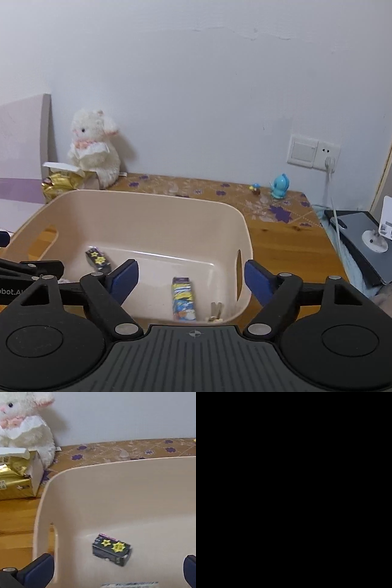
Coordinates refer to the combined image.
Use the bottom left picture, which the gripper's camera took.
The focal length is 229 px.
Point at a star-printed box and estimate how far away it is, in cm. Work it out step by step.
Location: (112, 550)
Endpoints: (93, 542), (129, 557)
Size in the image = √((129 − 93)² + (557 − 542)²) = 39 px
Actual size ≈ 5.4 cm
Depth = focal length × actual size ÷ size in the image = 229 × 5.4 ÷ 39 = 31.7 cm
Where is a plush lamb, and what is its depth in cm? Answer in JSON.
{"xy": [22, 420], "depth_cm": 45.2}
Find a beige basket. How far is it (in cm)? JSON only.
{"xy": [180, 468], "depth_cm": 31.5}
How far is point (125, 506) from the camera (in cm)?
33.5
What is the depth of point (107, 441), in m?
0.639
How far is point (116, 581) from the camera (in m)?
0.286
